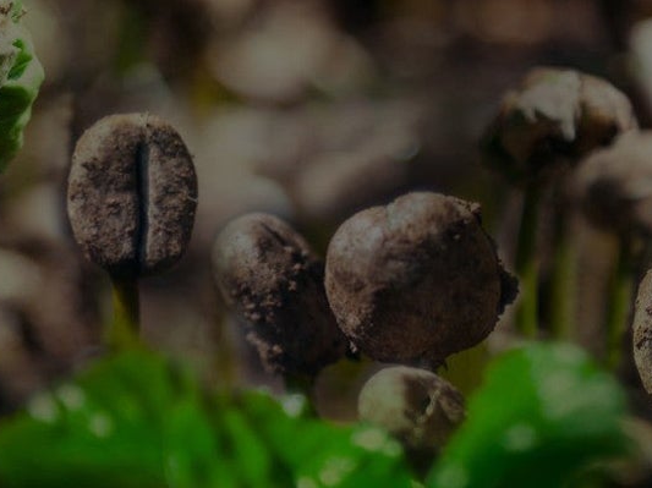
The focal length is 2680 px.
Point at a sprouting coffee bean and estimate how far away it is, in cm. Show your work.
Location: (416, 279)
Endpoints: (324, 283), (514, 278)
Size in pixels = sqrt((514 - 324)**2 + (283 - 278)**2) = 190 px
Physical size ~ 1.2 cm
Distance from the camera = focal length * physical size / size in pixels = 2680 * 1.2 / 190 = 16.9 cm
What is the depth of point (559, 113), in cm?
17.7
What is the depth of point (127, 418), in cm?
16.9
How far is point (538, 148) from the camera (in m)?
0.179
